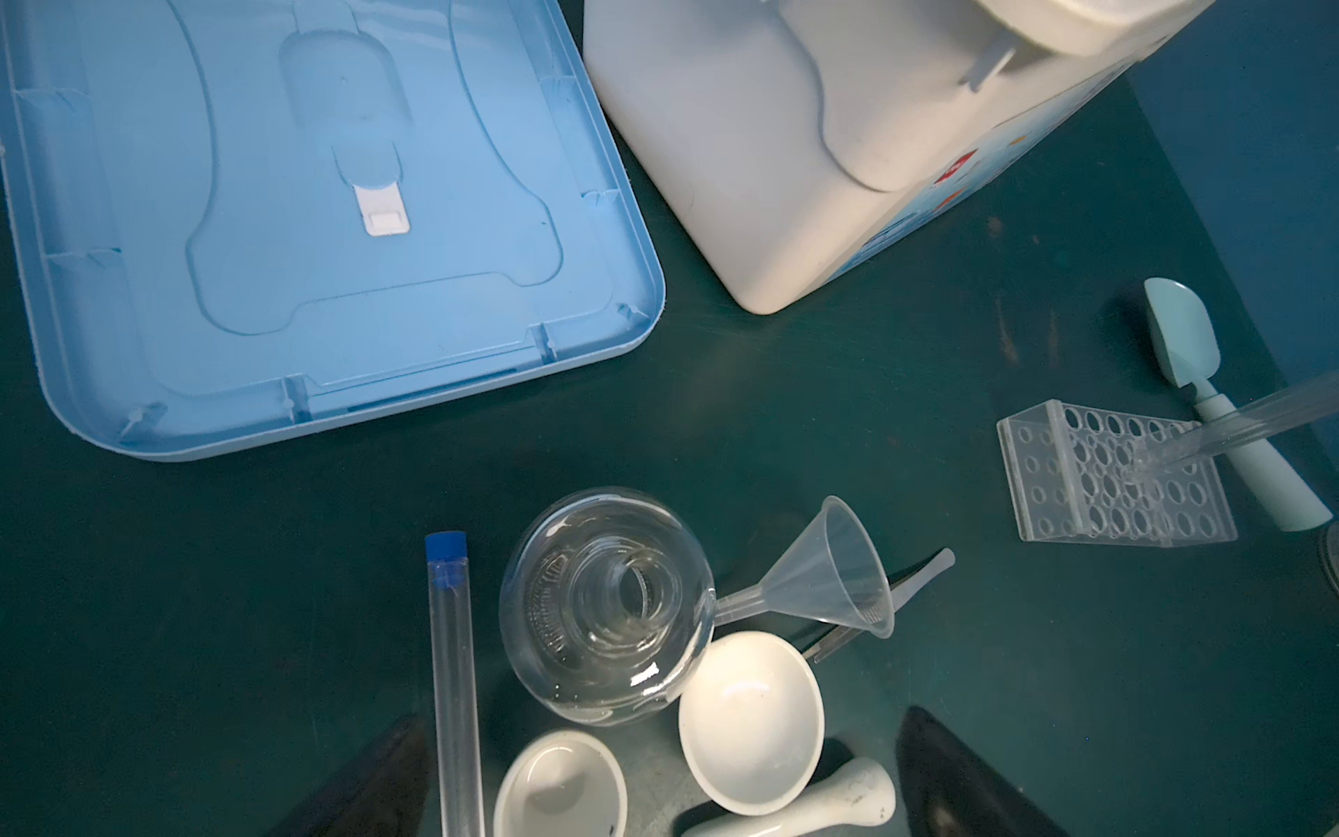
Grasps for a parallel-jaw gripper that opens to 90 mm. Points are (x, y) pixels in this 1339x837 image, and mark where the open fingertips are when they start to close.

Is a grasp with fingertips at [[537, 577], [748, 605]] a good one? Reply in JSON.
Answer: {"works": false, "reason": "finger_hits_object"}

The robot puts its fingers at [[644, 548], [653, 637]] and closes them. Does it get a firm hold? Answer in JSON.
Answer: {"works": false, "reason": "too_narrow"}

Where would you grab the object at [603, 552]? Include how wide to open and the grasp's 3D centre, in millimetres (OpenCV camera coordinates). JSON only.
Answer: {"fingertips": [[598, 736], [612, 478]], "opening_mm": 90, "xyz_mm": [-22, 54, 184]}

